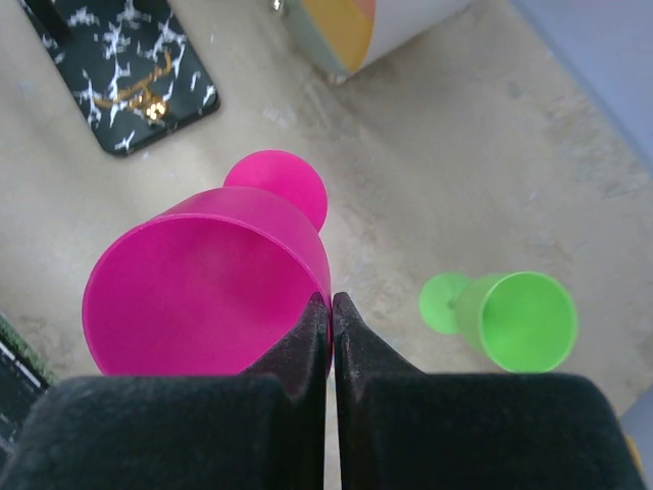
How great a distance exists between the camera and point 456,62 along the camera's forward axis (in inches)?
19.60

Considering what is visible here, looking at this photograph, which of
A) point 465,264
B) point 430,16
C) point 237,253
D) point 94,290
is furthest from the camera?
point 465,264

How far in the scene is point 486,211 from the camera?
495mm

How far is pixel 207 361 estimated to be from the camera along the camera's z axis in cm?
17.0

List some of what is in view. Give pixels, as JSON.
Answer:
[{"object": "wine glass", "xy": [195, 296]}]

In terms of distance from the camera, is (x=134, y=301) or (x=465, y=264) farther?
(x=465, y=264)

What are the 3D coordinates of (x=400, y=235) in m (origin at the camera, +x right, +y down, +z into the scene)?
(0.081, -0.018, 0.482)

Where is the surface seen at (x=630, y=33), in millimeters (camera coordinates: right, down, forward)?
(338, -247, 451)

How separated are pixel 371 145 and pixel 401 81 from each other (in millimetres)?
90

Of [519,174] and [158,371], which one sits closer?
[158,371]

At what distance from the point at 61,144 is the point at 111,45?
0.404ft

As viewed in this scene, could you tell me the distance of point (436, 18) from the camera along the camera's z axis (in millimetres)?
384

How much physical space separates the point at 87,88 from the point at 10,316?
0.864 feet

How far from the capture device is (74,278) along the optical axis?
441 millimetres

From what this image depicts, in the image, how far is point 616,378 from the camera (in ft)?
1.659

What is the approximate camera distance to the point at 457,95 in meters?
0.496

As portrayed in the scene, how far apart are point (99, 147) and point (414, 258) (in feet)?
1.265

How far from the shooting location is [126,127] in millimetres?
435
